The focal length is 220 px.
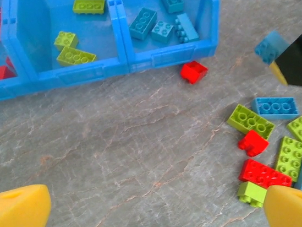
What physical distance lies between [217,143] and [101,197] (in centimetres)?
19.5

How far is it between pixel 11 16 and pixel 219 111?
349mm

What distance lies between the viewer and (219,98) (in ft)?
1.234

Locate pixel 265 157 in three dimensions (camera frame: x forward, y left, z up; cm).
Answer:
(33.3, -17.8, -6.8)

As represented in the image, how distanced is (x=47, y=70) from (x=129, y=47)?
156 millimetres

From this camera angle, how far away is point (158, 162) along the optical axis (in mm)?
334

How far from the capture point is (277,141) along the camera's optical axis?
342 millimetres

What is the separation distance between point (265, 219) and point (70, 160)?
0.298 m

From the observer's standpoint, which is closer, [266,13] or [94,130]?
[94,130]

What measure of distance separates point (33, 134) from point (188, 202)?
0.269 m

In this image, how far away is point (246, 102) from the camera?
14.64 inches

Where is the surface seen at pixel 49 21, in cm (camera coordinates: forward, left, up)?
(45.0, 21.0, 19.1)

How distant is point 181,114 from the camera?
366 millimetres

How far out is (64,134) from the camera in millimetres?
356

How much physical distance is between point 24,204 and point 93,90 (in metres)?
0.326

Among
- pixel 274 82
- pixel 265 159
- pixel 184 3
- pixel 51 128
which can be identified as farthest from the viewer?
pixel 184 3

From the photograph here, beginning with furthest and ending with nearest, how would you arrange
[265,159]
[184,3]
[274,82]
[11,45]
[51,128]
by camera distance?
[184,3] → [274,82] → [51,128] → [265,159] → [11,45]

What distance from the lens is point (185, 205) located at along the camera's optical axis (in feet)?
1.009

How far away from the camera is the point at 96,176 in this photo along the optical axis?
328mm

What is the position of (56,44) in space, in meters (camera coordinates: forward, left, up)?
(0.404, 0.176, 0.129)

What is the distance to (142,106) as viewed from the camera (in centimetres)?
37.4

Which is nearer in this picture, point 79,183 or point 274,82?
point 79,183

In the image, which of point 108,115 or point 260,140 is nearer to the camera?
point 260,140
